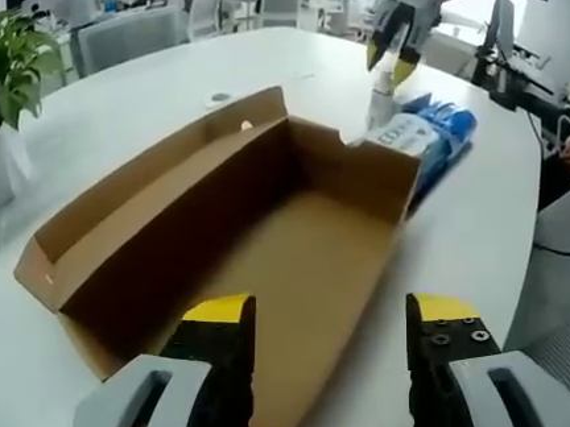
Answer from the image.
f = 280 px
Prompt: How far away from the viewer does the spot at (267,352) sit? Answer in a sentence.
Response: Its depth is about 208 mm.

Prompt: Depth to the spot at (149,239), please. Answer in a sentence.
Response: It's roughly 195 mm from the lens.

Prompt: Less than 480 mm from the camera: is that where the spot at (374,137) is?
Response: Yes.

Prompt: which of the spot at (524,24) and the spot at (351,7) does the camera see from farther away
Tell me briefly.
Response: the spot at (351,7)

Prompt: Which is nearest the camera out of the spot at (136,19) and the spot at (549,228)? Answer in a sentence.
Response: I'd say the spot at (549,228).

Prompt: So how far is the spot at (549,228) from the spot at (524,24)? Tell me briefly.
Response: 3708 mm or so.

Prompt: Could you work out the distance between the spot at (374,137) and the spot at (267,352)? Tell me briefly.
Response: Somewhere around 261 mm.

